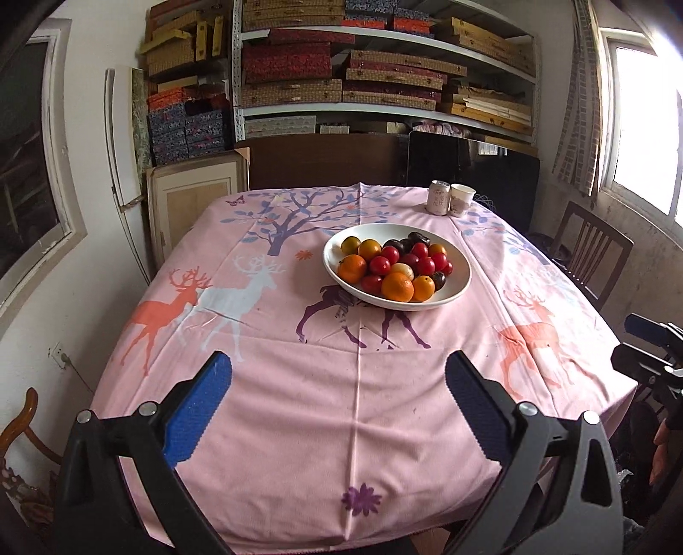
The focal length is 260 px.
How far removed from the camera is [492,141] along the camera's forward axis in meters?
1.24

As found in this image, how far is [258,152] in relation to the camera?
1265 millimetres

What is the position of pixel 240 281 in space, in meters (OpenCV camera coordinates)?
(-0.164, 0.001, 0.424)

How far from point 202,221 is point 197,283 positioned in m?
0.30

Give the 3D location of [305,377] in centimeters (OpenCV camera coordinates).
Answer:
(-3.6, 10.9, 28.4)

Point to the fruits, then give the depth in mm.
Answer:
(395,265), 385 mm

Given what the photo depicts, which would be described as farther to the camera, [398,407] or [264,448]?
[398,407]

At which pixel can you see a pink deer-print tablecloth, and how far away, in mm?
[354, 406], 255 mm

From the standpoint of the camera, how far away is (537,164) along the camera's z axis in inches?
47.88

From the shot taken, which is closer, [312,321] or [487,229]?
[312,321]

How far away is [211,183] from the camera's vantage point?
1246 mm

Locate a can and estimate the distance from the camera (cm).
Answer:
(439, 202), 67.3 cm

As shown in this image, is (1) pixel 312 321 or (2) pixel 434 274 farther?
(2) pixel 434 274

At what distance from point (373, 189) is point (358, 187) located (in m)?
0.05

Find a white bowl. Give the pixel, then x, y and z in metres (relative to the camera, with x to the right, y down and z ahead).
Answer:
[459, 284], at (0.197, 0.005, 0.395)

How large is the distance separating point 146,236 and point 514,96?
2675 millimetres

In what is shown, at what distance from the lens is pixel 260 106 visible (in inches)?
44.40

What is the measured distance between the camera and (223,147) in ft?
4.20

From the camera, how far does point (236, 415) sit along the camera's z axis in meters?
0.23

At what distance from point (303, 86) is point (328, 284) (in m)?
1.21

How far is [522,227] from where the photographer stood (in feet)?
4.74
